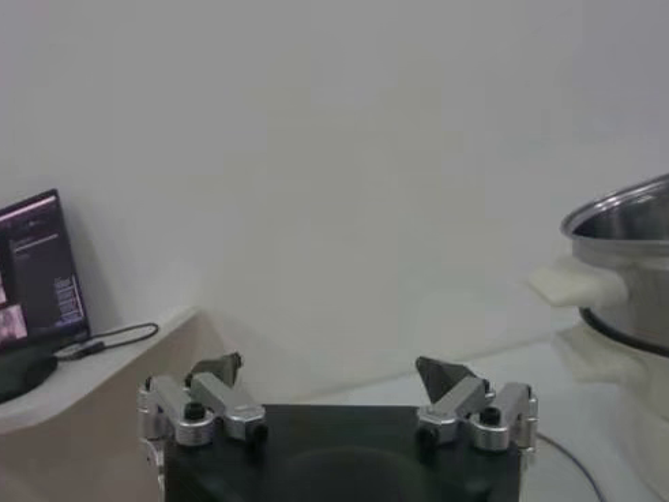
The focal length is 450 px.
Input: Is the spot at (472, 188) out past 1.4 m from the camera?
Output: no
Input: Tell me the distance from the camera to the spot at (294, 371). No need to be exact.
Output: The spot at (294, 371) sits about 0.73 m away.
Input: Report the depth value at the spot at (409, 404). No need to be exact.
Output: Depth: 0.63 m.
Input: How far is the spot at (15, 72) from me, looking through this camera? No need to be exact.
Output: 0.72 m or so.
Input: How far away from the viewer does the spot at (86, 33) sit? No need to be exact.
Output: Depth: 0.70 m.
